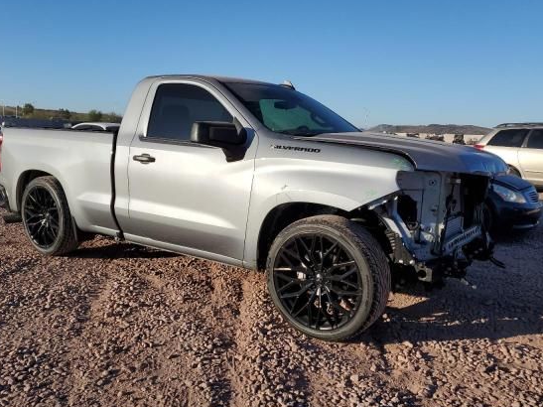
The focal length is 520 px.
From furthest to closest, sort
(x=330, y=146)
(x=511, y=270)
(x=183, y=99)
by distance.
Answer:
(x=511, y=270), (x=183, y=99), (x=330, y=146)

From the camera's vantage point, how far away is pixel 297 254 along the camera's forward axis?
3.73 m

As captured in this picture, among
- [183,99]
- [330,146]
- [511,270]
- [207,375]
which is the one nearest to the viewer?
[207,375]

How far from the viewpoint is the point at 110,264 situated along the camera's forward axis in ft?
17.3

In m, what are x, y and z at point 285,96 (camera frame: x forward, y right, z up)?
(4.91, 0.13, 1.00)

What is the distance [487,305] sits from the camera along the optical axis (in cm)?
452

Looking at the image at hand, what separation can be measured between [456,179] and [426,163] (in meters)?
0.56

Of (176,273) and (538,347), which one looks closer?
(538,347)

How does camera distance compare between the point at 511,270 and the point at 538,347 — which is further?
the point at 511,270

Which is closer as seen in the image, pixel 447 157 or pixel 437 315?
pixel 447 157

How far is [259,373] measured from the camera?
3.09 metres

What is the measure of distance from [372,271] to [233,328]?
3.66ft

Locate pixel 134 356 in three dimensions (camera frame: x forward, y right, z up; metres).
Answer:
(3.24, -0.86, -0.96)

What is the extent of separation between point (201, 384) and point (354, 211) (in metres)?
1.64

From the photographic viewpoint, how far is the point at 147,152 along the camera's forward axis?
15.0 feet

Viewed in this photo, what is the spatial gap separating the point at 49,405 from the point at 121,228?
94.4 inches

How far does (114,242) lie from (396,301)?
11.2ft

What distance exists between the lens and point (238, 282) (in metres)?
4.82

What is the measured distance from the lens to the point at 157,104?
4789mm

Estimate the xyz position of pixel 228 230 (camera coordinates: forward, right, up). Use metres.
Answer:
(4.08, -0.34, -0.21)

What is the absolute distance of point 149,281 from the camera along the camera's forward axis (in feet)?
15.6

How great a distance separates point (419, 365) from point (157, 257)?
318 centimetres

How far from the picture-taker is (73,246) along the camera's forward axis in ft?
17.5
